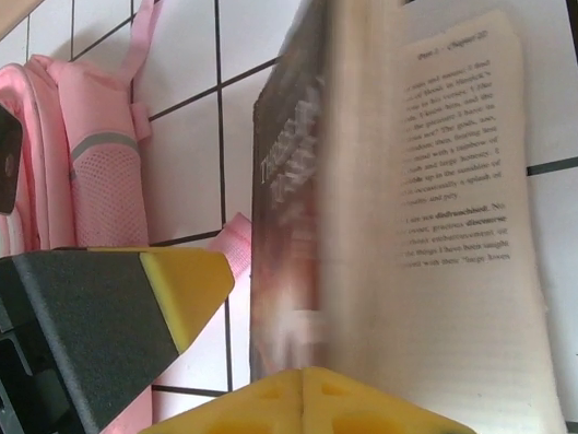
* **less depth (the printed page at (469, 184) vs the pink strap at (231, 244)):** the printed page
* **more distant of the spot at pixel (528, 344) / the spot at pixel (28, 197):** the spot at pixel (28, 197)
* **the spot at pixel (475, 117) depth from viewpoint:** 19 cm
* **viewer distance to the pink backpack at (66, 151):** 32 cm
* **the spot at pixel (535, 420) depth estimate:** 16 cm
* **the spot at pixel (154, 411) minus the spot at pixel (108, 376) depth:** 16 cm
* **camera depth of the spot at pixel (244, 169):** 27 cm
